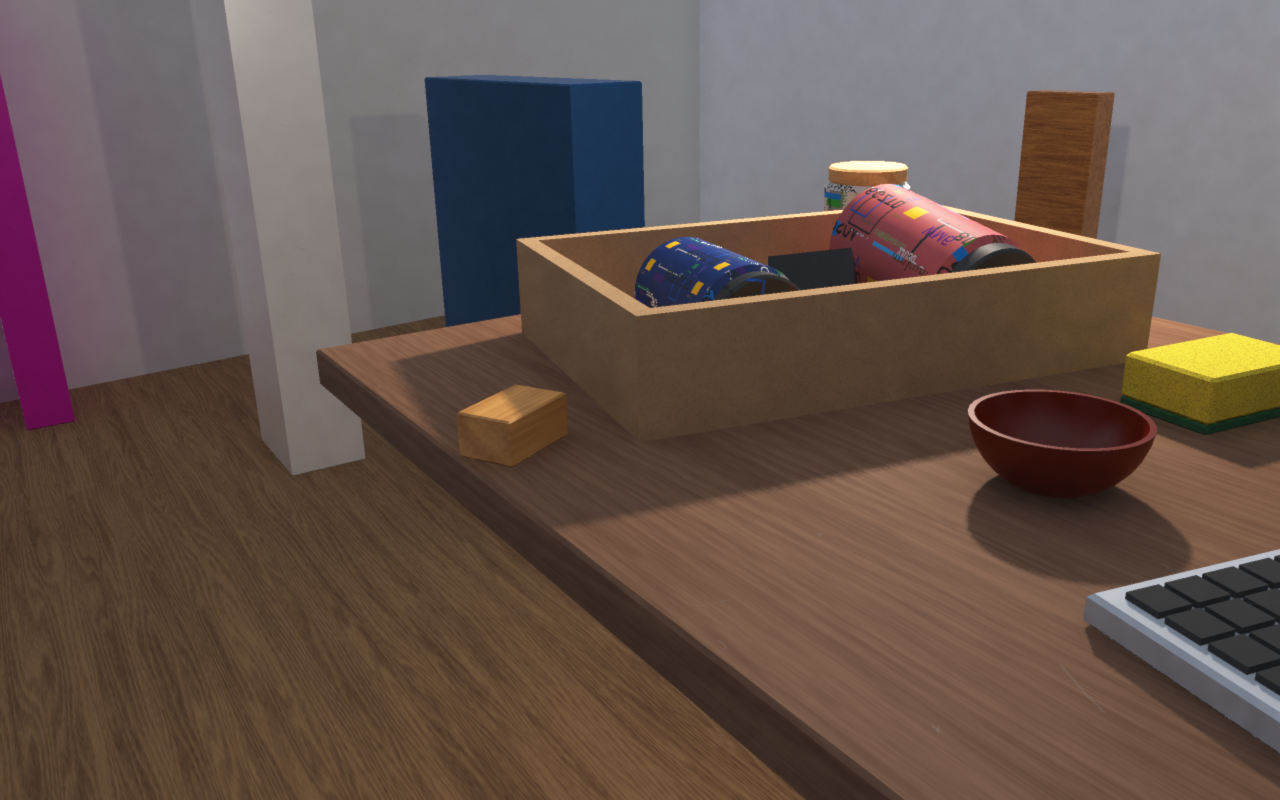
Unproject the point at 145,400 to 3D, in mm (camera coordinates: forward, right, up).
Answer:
(3594, -1716, -2)

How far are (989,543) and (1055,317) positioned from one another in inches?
10.61

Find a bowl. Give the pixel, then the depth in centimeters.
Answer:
(1060,429), 55.7 centimeters

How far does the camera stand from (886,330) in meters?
0.637

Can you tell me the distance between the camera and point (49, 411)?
3.353 meters

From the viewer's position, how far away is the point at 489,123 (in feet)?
8.890

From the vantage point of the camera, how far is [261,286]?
2.788 metres

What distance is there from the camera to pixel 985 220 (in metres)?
0.841

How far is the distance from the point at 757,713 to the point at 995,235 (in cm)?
45.0

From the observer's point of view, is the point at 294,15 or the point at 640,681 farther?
the point at 294,15

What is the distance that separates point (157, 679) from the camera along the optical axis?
200.6 cm

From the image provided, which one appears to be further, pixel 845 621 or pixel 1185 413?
pixel 1185 413

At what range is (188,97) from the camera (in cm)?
374.1

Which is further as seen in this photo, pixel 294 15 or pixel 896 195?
pixel 294 15

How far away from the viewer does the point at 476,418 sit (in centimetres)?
56.7

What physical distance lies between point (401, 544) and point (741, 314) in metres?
2.068

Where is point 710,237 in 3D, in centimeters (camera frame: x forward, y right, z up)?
(84.7, 5.8, 13.3)

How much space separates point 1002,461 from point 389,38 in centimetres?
411.1
